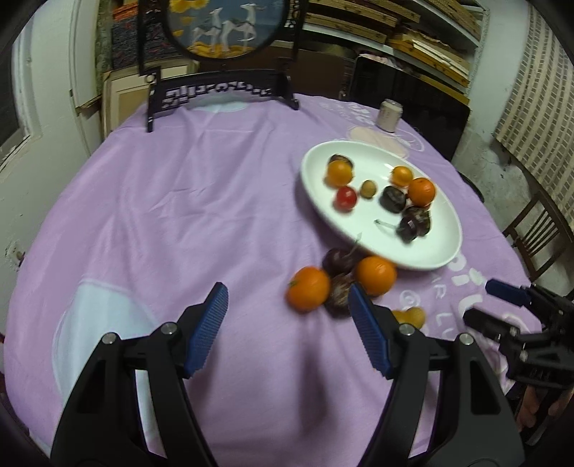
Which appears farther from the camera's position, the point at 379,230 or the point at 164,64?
the point at 164,64

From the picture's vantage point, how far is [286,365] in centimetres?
14.9

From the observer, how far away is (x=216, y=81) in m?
0.431

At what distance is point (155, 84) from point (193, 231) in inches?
15.81

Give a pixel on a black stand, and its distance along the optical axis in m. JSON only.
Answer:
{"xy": [222, 54], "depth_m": 0.378}

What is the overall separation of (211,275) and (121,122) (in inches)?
54.31

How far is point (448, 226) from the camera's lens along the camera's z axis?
268 millimetres

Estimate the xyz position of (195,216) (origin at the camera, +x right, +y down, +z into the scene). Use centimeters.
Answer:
(-10.2, -1.3, 23.2)

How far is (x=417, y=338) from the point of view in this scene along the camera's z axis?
66 mm

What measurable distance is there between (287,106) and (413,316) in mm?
564

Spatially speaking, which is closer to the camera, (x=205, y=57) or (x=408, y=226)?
(x=408, y=226)

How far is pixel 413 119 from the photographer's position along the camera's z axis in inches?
43.47

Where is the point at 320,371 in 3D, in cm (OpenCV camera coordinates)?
(2.7, 11.5, 14.8)

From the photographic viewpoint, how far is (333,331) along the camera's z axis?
173 millimetres

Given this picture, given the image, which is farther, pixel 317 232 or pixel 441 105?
pixel 441 105

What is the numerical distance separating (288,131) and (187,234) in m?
0.304

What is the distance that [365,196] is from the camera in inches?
11.72

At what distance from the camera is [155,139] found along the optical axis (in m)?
0.344
